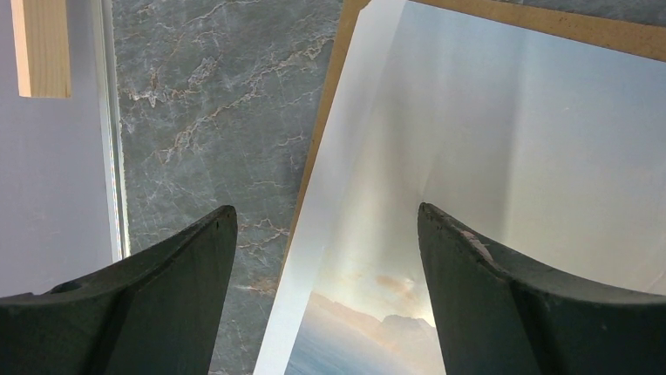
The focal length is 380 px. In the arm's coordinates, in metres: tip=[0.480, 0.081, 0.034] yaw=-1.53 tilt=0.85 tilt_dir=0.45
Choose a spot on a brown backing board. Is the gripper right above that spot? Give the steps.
Brown backing board: at (662, 44)
Going straight down, the gripper lands at: (346, 202)
Gap right in the image ~ 0.108 m
Gap up in the image ~ 0.060 m
Image right, in the arm's axes = (cos(yaw), sin(yaw)) = (cos(-1.53), sin(-1.53)) = (0.041, -0.999)
Image up, in the arm's axes = (-sin(yaw), cos(yaw)) = (0.999, 0.041)
Move = gap right * image right + gap up * image up = 0.108 * (0.041, -0.999) + 0.060 * (0.999, 0.041) = (0.064, -0.105) m
Target = tip + move = (0.480, 0.081) + (0.064, -0.105) = (0.544, -0.024) m
Distance to move = sqrt(0.064**2 + (-0.105)**2) = 0.123 m
Lined up (within 0.02 m)? 0.123 >= 0.02, so no
